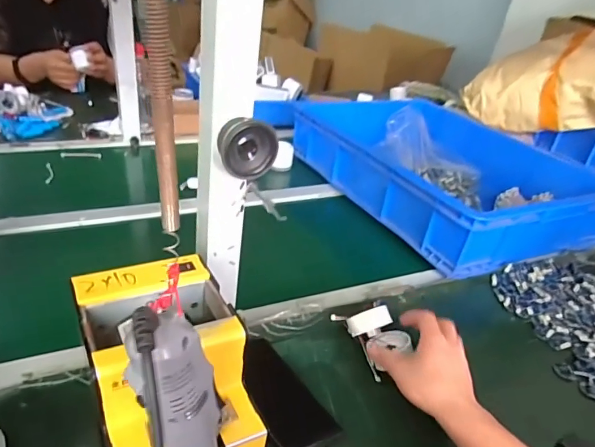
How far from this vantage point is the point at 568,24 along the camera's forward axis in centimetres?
193.9

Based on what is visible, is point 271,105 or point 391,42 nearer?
point 271,105

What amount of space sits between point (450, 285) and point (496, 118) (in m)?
0.792

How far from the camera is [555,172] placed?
0.977 meters

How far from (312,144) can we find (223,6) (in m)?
0.672

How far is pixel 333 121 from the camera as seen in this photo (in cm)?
102.4

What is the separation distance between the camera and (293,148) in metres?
1.073

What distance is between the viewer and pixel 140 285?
0.401 metres

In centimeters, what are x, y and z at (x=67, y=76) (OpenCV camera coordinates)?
(-68.9, -43.2, 133.8)

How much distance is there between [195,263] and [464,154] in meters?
0.866

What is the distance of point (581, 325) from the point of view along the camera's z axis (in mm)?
682

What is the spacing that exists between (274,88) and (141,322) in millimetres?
1174

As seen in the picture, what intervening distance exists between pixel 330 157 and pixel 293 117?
0.173 meters

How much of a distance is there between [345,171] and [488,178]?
0.359 m

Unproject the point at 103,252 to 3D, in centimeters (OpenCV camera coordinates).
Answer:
(-51.9, 7.8, 114.1)

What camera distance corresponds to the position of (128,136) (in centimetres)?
105.4

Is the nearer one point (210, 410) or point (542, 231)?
point (210, 410)

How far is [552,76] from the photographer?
1221mm

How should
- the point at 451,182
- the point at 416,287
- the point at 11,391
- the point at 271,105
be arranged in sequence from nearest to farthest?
the point at 11,391 < the point at 416,287 < the point at 451,182 < the point at 271,105

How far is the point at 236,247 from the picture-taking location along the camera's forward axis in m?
0.495

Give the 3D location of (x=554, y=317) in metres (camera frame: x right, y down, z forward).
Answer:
(0.385, 0.144, 0.677)

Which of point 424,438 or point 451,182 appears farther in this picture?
point 451,182

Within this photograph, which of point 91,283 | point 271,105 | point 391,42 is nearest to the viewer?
point 91,283
